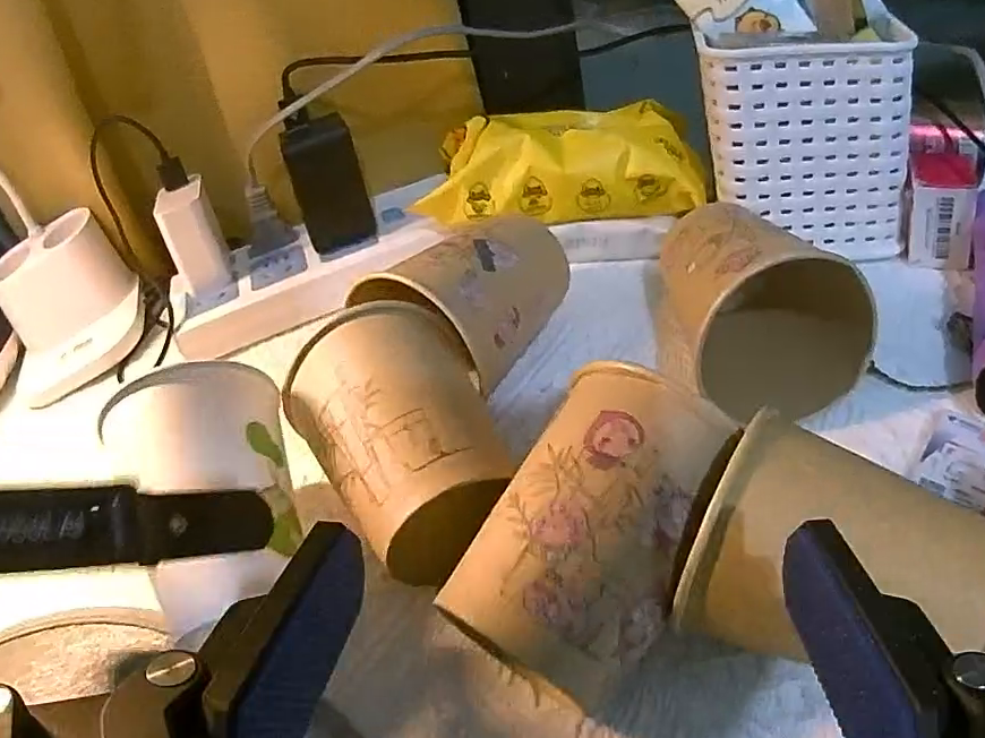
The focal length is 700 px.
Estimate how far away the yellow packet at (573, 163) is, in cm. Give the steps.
True size ≈ 12.6 cm
Opposite edges: (449, 173), (694, 154)
Size in pixels = sqrt((694 - 449)^2 + (173 - 154)^2) = 246 px
Depth = focal length * true size / size in pixels = 700 * 12.6 / 246 = 35.9 cm
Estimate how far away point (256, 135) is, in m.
0.337
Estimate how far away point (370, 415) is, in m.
0.225
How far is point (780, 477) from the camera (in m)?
0.168
